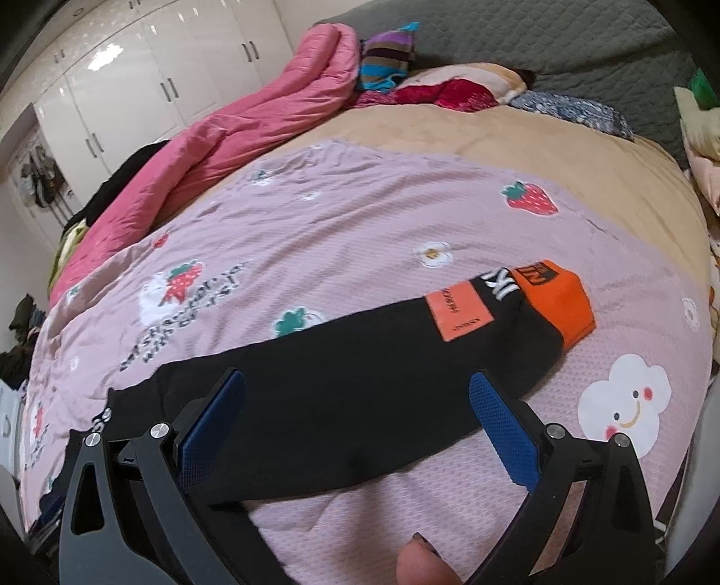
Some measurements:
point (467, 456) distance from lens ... 13.3cm
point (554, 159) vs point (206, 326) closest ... Point (206, 326)
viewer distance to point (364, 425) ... 16.5cm
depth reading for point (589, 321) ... 15.2cm
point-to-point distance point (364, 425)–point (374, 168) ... 38.3cm
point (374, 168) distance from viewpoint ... 41.5cm
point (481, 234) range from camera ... 25.7cm
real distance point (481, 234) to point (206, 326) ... 31.3cm
